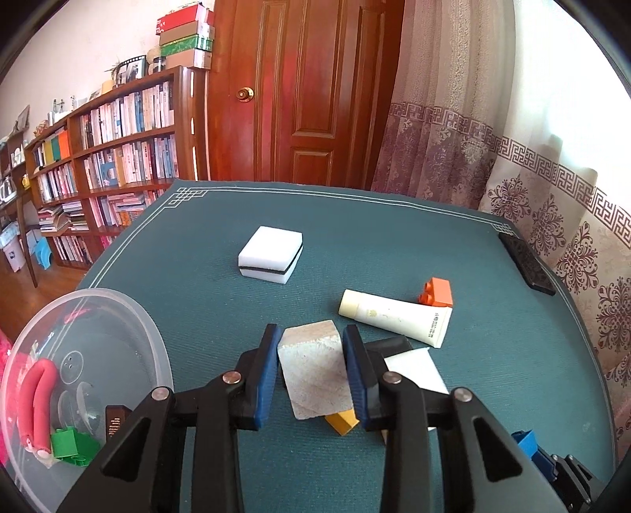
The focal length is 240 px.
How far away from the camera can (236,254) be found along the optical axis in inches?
10.55

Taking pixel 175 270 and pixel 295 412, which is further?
pixel 175 270

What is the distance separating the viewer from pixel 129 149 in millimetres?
810

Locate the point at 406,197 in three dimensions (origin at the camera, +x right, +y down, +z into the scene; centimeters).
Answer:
(18.9, -14.3, 43.9)

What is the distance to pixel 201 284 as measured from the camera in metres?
0.23

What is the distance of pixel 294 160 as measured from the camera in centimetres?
100.9

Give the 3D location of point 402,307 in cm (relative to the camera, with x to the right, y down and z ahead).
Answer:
(7.6, 3.2, 19.1)

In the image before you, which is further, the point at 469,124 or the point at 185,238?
the point at 469,124

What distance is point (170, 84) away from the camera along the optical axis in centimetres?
65.4

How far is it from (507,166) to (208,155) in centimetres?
116.9

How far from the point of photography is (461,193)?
0.50 m

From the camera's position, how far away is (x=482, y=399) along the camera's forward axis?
0.14 meters

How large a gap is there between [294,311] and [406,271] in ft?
0.46

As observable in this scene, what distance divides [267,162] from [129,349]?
1.02 m

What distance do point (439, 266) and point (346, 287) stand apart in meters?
0.14

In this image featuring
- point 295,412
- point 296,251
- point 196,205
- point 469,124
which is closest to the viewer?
point 295,412

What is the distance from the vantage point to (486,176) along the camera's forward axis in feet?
1.45
